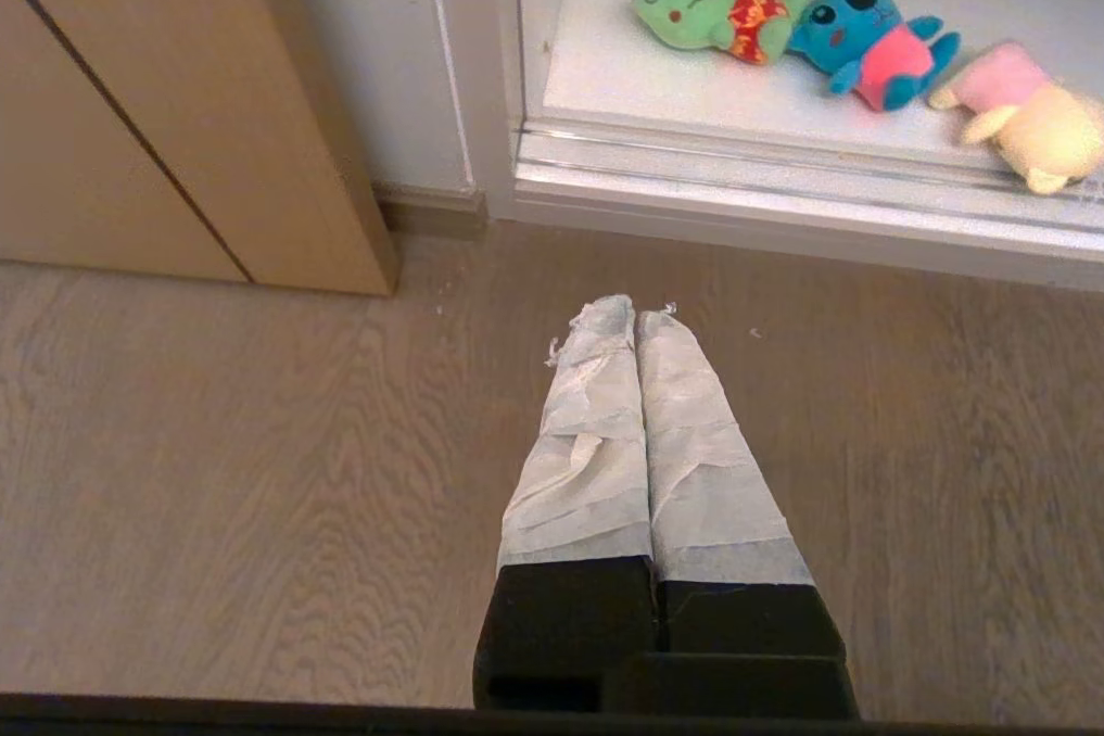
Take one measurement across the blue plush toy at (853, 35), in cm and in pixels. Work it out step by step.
Real size ≈ 16.9 cm
Edges: (806, 8), (931, 82)
Size in pixels = √((931 − 806)² + (82 − 8)²) = 145 px
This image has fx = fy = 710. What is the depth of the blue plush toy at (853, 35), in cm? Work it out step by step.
Distance = focal length × real size / size in pixels = 710 × 16.9 / 145 = 82.8 cm
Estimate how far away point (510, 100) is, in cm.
71.8
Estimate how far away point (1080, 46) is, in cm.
91.2
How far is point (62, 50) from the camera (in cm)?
48.8
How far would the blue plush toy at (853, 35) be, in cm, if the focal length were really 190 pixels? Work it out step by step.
Distance = focal length × real size / size in pixels = 190 × 16.9 / 145 = 22.1 cm
